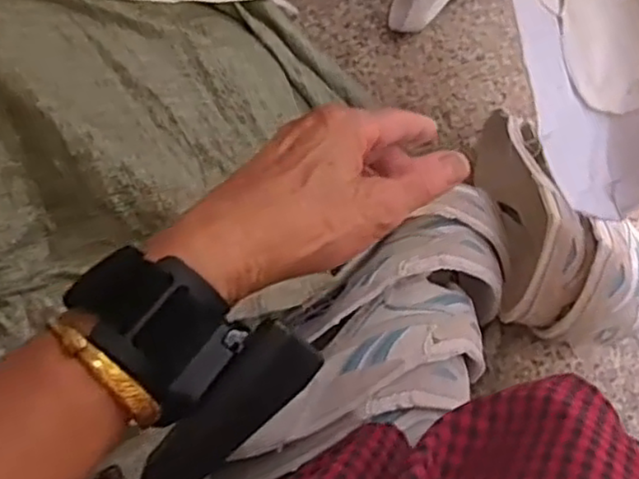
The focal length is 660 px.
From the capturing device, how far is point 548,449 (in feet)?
1.09

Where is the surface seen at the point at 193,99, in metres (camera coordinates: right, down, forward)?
(-0.092, -0.112, 0.543)

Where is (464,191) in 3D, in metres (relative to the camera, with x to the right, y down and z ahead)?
(0.133, -0.043, 0.586)

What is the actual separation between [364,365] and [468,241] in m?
0.13

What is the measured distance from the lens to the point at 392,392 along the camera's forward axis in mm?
511

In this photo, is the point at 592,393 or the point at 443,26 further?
the point at 443,26

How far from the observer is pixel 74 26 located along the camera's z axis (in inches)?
20.71

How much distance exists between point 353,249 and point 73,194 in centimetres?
26.8

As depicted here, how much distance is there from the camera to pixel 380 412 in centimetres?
50.3

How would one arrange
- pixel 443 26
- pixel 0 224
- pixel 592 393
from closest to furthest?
1. pixel 592 393
2. pixel 0 224
3. pixel 443 26

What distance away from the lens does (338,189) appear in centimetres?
28.7

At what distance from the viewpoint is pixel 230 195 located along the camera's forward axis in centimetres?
28.0

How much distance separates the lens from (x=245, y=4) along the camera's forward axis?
615mm

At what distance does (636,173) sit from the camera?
40.0 cm

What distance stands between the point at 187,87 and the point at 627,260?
382 millimetres

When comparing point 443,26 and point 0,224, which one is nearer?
point 0,224

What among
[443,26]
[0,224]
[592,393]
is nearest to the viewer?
[592,393]

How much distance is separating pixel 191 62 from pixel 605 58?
32.4cm

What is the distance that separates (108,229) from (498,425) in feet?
0.95

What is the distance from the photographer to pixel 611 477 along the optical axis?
309 millimetres

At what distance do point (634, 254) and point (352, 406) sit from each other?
0.26 metres

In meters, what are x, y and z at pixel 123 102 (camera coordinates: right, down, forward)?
(-0.136, -0.104, 0.522)
